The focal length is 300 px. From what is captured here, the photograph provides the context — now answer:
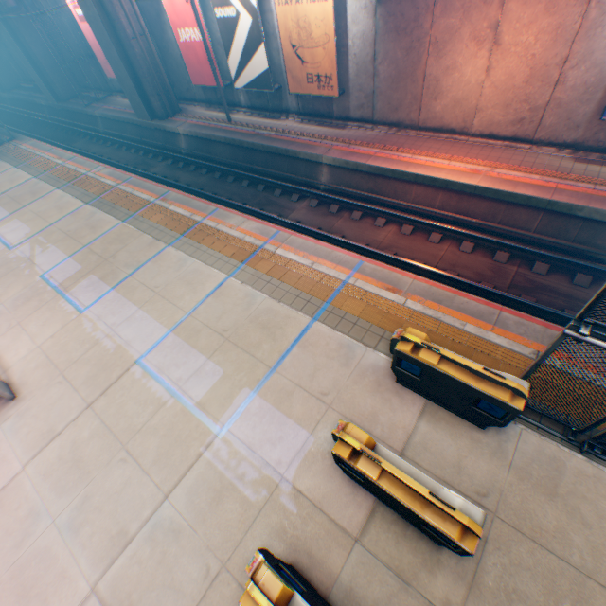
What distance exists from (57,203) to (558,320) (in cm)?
1903

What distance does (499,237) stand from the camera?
10.1m

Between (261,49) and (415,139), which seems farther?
(261,49)

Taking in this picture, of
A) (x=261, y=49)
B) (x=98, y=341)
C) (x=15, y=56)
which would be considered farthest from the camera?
(x=15, y=56)

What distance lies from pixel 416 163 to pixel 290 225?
202 inches

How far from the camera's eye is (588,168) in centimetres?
939

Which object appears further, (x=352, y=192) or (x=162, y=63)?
(x=162, y=63)

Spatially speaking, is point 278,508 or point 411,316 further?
point 411,316

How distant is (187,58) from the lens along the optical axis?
52.5ft

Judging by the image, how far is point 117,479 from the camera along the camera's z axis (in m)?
5.77

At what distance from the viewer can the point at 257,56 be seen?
13.5m

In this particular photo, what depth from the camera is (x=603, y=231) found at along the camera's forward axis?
8.52 m

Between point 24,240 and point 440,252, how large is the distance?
51.2ft

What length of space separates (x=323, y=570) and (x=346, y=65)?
1565cm

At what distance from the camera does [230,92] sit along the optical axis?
1675 cm

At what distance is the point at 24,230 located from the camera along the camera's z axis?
12.5 m

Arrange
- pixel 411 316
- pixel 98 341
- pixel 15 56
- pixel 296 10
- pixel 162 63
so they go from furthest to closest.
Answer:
pixel 15 56
pixel 162 63
pixel 296 10
pixel 98 341
pixel 411 316

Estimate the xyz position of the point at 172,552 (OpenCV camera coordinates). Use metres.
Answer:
(-2.12, 4.06, 4.93)

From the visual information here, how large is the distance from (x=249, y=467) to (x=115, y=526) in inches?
97.8

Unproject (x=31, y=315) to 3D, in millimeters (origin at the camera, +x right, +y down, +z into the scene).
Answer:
(-8135, 383, 9086)

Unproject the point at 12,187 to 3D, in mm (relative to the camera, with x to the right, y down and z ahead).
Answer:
(-14786, -5861, 15438)

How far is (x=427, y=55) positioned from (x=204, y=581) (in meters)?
15.2

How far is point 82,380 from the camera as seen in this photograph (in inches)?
289
